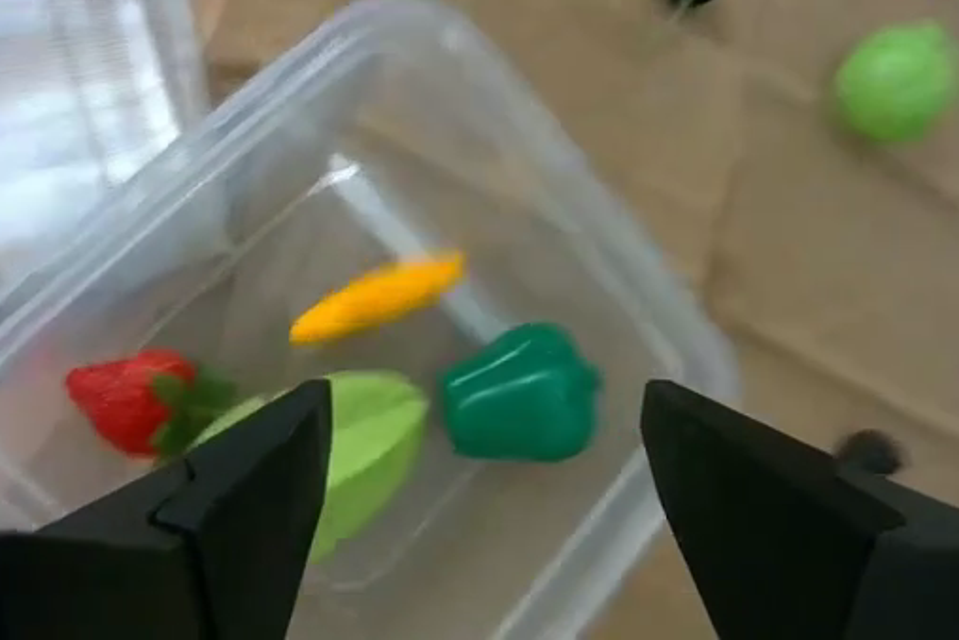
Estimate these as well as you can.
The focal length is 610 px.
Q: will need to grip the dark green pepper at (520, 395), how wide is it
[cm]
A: ~6 centimetres.
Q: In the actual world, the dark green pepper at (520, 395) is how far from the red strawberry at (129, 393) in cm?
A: ~12 centimetres.
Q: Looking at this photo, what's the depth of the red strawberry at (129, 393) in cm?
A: ~17 centimetres.
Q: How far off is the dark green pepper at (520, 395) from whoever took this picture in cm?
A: ~20 centimetres.
